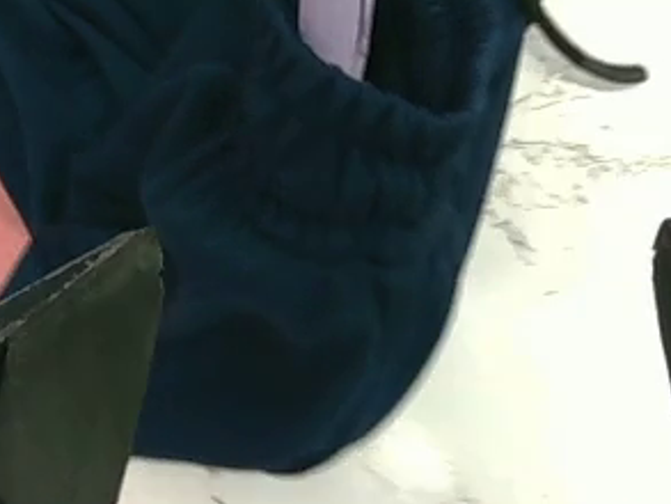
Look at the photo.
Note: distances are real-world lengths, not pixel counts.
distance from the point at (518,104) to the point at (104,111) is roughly 0.148 m
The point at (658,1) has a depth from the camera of 0.321 m.
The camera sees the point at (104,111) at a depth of 0.306 m.
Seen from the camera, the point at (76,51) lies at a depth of 0.322 m.
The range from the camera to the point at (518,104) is 0.330 m.
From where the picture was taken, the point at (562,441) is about 0.325 m away.
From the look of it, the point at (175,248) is 0.205 m from the camera.
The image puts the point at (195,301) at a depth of 0.208 m.
